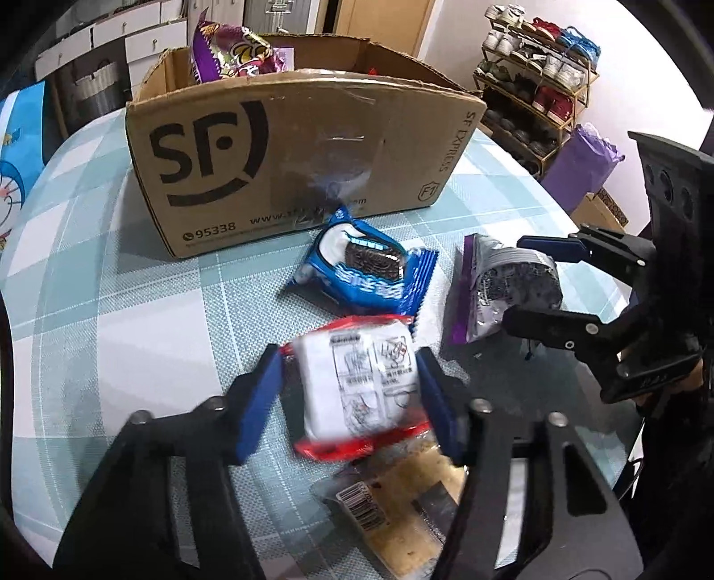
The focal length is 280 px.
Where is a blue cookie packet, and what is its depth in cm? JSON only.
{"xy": [366, 277], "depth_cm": 13.6}
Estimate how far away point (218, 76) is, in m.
0.093
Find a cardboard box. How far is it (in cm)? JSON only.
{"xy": [290, 147], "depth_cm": 11.9}
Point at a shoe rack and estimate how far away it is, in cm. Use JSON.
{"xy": [536, 89], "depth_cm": 94.7}
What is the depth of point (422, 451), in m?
0.102
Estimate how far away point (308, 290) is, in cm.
15.5
